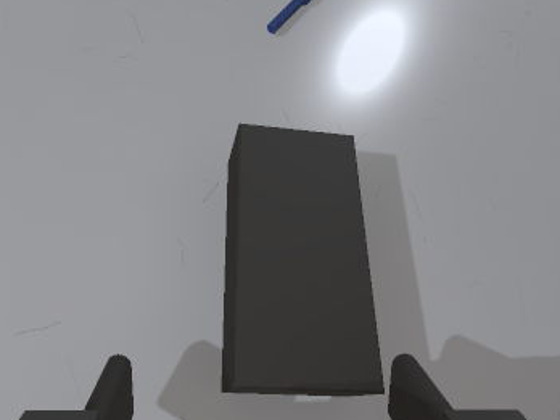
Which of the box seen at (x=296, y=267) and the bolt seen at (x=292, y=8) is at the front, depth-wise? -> The box.
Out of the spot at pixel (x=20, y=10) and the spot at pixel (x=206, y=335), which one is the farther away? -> The spot at pixel (x=20, y=10).
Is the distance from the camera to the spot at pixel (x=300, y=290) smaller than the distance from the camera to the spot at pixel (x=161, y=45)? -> Yep.
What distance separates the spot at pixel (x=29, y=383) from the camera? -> Approx. 14.0 centimeters.
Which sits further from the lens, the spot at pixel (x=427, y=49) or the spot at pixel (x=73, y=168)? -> The spot at pixel (x=427, y=49).
